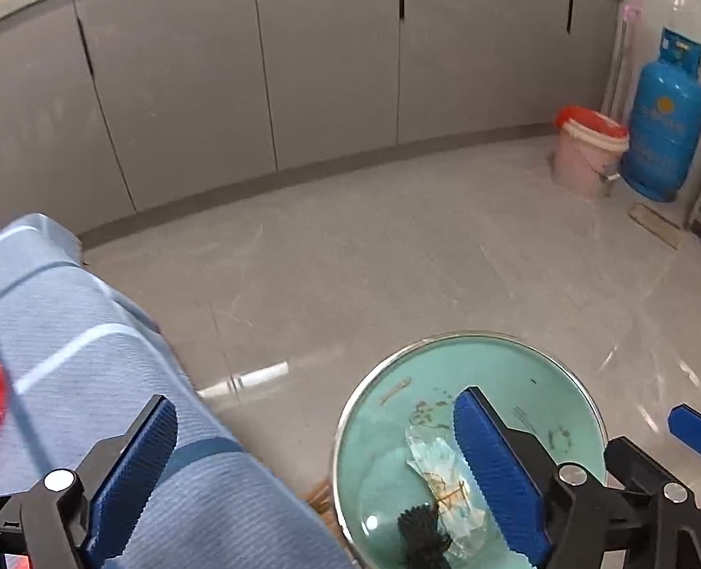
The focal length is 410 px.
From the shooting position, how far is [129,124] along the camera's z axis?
846mm

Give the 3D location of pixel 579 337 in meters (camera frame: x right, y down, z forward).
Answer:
(0.532, 0.119, 0.827)

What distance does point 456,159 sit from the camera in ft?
4.462

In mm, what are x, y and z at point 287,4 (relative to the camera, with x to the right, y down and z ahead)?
(-139, -693, 820)

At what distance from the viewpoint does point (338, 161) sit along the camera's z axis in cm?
121.7

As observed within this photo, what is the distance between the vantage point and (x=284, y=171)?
45.58 inches

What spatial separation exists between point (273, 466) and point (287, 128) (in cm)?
86.2

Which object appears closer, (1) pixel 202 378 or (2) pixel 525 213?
(1) pixel 202 378

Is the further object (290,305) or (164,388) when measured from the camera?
(290,305)

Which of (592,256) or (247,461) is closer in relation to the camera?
(247,461)

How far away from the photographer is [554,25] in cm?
116.7

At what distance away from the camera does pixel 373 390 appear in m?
0.299

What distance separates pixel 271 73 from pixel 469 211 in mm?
672

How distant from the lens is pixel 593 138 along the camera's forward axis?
3.414ft

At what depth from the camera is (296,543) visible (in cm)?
13.9

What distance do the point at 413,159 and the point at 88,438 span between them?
1.335 m

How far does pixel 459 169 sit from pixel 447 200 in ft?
0.688

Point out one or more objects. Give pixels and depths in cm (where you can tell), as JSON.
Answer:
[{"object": "blue checked tablecloth", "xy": [198, 548], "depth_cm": 13.0}, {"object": "black mesh scrap", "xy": [423, 541]}, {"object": "rubber band", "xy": [444, 497]}, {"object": "teal basin", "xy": [534, 384], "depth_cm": 32.8}]
